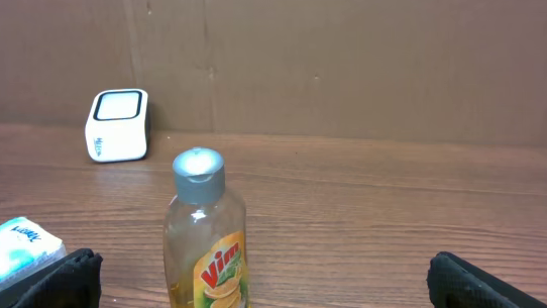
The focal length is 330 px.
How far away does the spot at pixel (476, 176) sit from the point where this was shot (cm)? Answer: Roughly 50.0 cm.
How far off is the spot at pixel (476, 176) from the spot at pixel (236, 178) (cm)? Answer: Straight line: 36.7 cm.
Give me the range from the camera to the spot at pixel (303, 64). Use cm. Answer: Its depth is about 56.8 cm.
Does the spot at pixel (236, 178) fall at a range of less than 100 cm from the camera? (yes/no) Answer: Yes
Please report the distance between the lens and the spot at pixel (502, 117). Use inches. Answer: Approximately 22.5 in.
